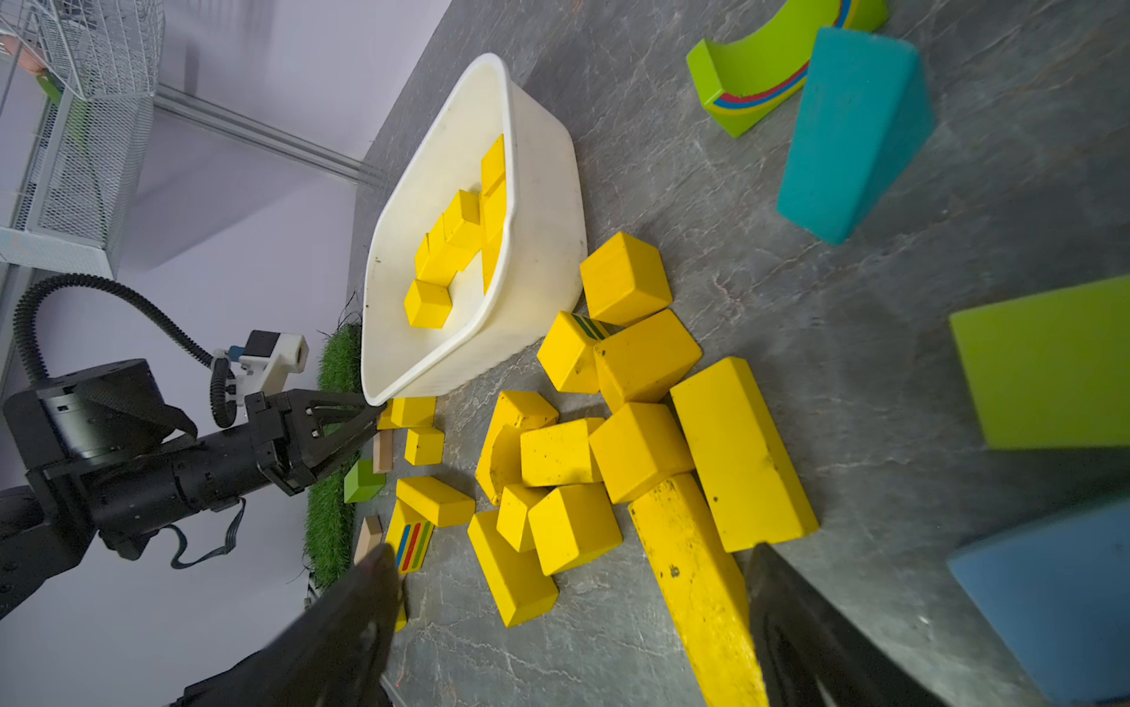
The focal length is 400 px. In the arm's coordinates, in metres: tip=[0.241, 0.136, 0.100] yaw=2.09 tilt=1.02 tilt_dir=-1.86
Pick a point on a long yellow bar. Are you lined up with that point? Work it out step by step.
Long yellow bar: at (691, 570)
Going straight down, the gripper lands at: (727, 524)
Offset right in the image: about -0.017 m
Offset up in the image: about -0.017 m
Image right, in the arm's axes = (cos(yaw), sin(yaw)) = (cos(2.09), sin(2.09)) = (-0.496, 0.868)
Image up, in the arm's axes = (-sin(yaw), cos(yaw)) = (-0.868, -0.496)
Move = offset right * image right + offset up * image up = -0.017 * (-0.496, 0.868) + (-0.017) * (-0.868, -0.496) = (0.023, -0.006) m
Goal = tip + move = (0.241, 0.136) + (0.023, -0.006) = (0.264, 0.130) m
Distance to move = sqrt(0.023^2 + (-0.006)^2) = 0.024 m
Lined up (within 0.02 m)? 0.024 >= 0.02, so no
